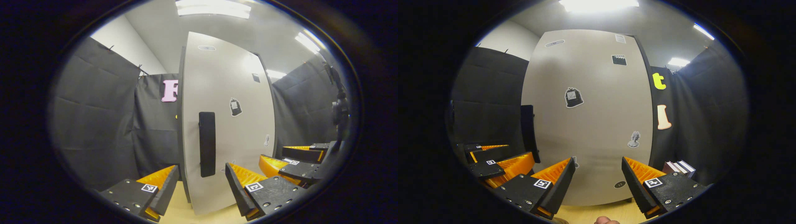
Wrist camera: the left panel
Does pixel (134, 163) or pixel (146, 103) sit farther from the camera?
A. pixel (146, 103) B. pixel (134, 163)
A.
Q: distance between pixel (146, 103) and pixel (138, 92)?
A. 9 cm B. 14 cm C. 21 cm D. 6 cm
C.
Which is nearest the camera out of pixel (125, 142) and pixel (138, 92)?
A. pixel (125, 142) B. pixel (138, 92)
A.
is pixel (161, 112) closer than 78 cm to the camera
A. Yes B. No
B.
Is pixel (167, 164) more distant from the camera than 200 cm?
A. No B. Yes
A.
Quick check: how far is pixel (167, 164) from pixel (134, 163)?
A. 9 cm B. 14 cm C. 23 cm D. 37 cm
D.
